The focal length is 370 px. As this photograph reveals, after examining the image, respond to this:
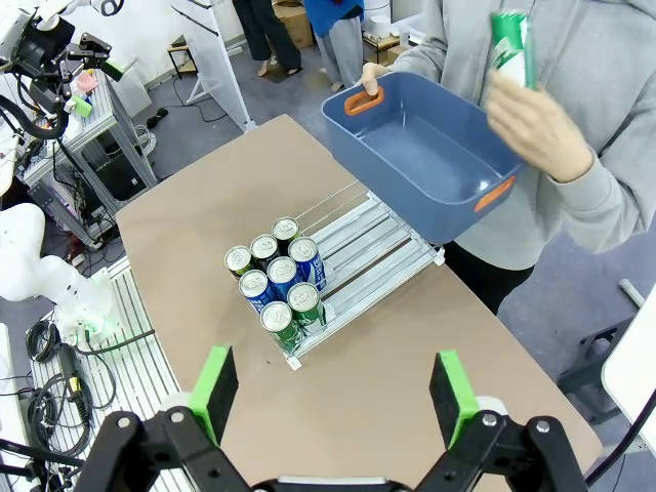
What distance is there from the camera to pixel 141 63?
105.40 inches

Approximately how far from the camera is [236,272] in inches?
25.86

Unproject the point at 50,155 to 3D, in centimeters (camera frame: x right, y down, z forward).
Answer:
(-135.0, -48.9, 139.5)

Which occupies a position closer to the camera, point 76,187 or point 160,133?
point 76,187

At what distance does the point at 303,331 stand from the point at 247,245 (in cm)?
26.8

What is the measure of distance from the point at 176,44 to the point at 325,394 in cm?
317.9

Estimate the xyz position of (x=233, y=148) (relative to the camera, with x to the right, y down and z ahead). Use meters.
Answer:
(-0.272, -0.310, 1.012)

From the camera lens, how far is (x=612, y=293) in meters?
1.497

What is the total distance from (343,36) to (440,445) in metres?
2.201

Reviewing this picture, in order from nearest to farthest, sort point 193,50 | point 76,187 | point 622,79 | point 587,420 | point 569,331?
1. point 622,79
2. point 587,420
3. point 569,331
4. point 76,187
5. point 193,50

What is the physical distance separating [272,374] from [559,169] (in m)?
0.588

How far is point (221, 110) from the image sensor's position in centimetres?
253.9

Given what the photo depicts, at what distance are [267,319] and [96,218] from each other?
185.7 centimetres

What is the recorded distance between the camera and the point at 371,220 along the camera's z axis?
81.9 cm

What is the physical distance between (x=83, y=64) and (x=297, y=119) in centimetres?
206.5

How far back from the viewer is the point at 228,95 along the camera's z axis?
6.945ft

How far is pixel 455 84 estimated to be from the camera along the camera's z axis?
567mm

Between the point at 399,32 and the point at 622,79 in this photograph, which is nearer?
the point at 622,79

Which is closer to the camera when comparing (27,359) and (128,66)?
(27,359)

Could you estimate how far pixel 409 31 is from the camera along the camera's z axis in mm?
2018

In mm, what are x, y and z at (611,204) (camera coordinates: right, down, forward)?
(358, -64, 364)

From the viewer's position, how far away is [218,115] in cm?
250.6

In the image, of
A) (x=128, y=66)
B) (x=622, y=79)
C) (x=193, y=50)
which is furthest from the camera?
(x=128, y=66)
